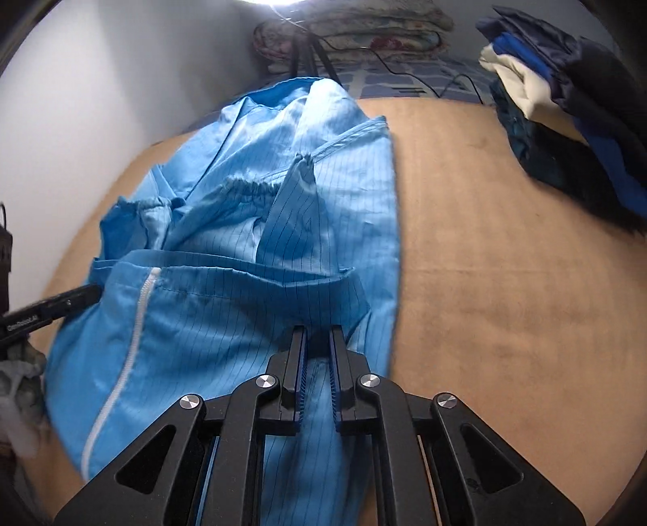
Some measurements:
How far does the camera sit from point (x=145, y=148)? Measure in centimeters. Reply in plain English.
40.8 centimetres, roughly.
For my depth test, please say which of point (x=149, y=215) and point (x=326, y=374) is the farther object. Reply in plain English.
Point (x=149, y=215), by depth.
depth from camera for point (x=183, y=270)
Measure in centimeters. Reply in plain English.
Estimated at 13.8 centimetres.
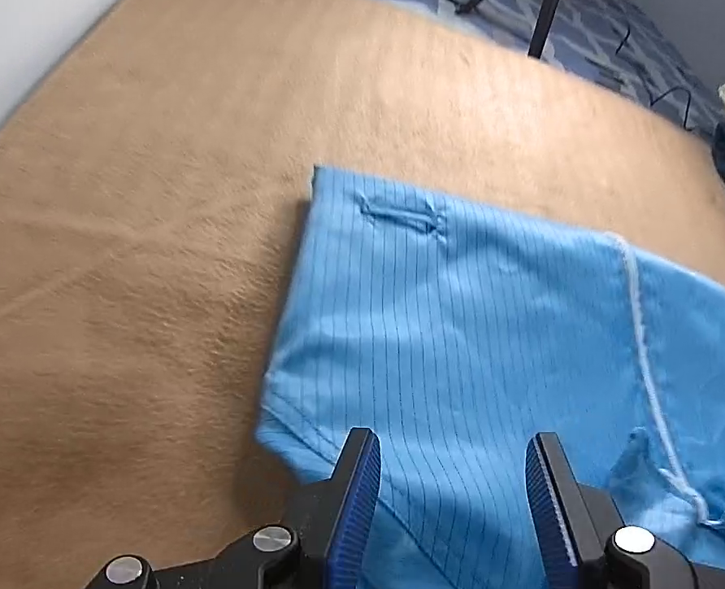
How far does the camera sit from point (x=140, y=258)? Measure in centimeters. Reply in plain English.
21.2 centimetres, roughly.
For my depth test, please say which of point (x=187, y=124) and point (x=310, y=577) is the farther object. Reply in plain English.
Point (x=187, y=124), by depth.
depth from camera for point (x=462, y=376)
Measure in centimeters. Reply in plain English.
Estimated at 20.6 centimetres.
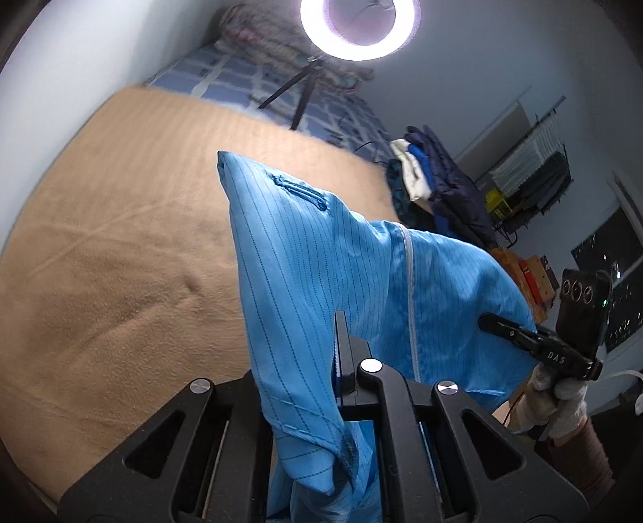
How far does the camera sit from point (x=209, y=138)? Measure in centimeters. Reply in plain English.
35.3 centimetres, roughly.
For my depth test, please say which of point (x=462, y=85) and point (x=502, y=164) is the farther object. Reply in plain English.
Point (x=502, y=164), by depth.
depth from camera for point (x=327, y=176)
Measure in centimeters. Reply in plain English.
Estimated at 48.6 centimetres.
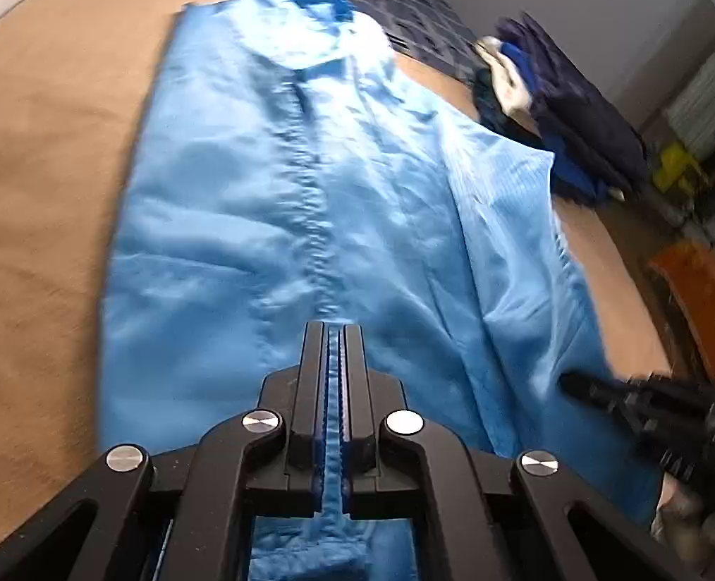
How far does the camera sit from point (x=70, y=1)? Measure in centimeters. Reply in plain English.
32.0 centimetres, roughly.
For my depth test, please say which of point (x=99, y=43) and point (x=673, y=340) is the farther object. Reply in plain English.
Point (x=673, y=340), by depth.
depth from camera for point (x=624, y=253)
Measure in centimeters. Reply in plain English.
Estimated at 171.6 centimetres.
